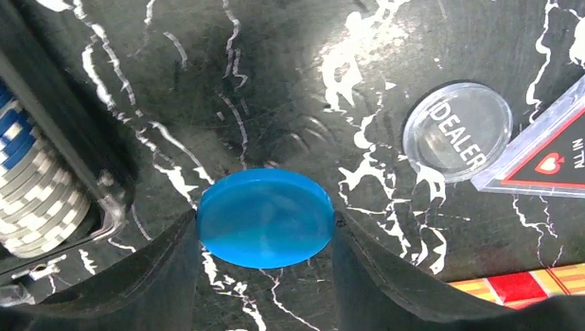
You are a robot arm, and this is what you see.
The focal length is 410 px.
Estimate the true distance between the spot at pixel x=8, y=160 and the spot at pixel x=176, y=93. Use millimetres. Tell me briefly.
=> Straight-line distance, the spot at pixel x=8, y=160 to the spot at pixel x=176, y=93: 70 millimetres.
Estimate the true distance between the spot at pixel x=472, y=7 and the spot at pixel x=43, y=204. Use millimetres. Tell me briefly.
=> Straight-line distance, the spot at pixel x=472, y=7 to the spot at pixel x=43, y=204: 188 millimetres.
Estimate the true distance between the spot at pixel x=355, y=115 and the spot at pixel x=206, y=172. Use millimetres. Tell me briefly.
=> Straight-line distance, the spot at pixel x=355, y=115 to the spot at pixel x=206, y=172: 76 millimetres.
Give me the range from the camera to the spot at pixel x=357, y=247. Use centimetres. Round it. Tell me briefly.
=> The z-distance from the camera to the spot at pixel x=357, y=247 is 11 centimetres.
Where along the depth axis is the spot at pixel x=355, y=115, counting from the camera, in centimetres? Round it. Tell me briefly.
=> Relative to the camera, the spot at pixel x=355, y=115 sits at a depth of 19 centimetres.
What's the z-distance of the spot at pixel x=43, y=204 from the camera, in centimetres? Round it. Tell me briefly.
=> The spot at pixel x=43, y=204 has a depth from the camera of 15 centimetres.
